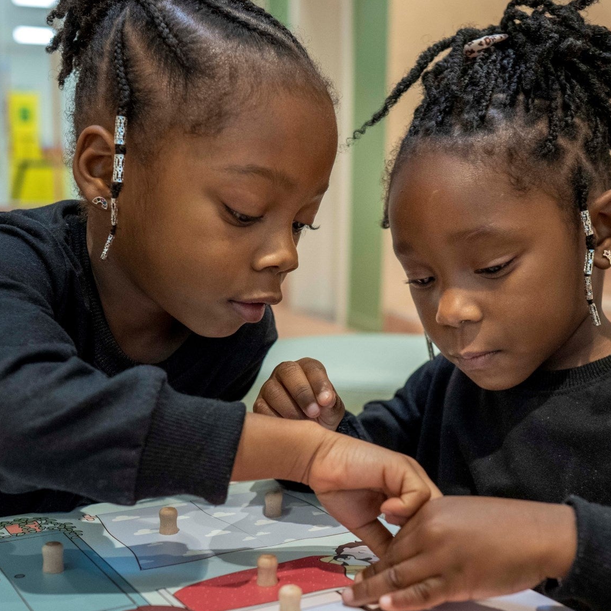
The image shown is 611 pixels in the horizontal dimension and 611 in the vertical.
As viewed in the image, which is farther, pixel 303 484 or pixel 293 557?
pixel 303 484

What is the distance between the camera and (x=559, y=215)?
758 mm

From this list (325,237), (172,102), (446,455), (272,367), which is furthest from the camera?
(325,237)

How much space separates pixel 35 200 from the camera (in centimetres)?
590

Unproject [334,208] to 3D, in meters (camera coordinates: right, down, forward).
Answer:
(0.17, -0.56, 4.71)

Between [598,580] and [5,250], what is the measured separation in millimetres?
570

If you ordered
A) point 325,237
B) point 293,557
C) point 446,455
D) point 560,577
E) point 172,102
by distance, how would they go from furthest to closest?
point 325,237 > point 446,455 > point 172,102 > point 293,557 > point 560,577

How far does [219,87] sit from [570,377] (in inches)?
17.1

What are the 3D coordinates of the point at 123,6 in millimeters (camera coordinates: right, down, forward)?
(-179, -294, 824)

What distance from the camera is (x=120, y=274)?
2.91 feet

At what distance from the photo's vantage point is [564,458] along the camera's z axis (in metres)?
0.78

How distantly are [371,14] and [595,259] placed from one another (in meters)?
3.26

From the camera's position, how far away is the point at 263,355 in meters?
1.07

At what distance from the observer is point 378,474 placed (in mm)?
583

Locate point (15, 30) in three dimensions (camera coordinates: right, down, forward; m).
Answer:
(-2.11, -2.00, 6.11)

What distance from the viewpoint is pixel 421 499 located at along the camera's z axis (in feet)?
1.88

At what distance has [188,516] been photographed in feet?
2.37

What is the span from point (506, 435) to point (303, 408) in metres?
0.21

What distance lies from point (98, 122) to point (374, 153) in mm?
3067

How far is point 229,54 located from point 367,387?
753 millimetres

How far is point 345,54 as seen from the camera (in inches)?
162

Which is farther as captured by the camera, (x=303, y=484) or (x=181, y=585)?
(x=303, y=484)

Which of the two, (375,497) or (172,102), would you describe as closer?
(375,497)
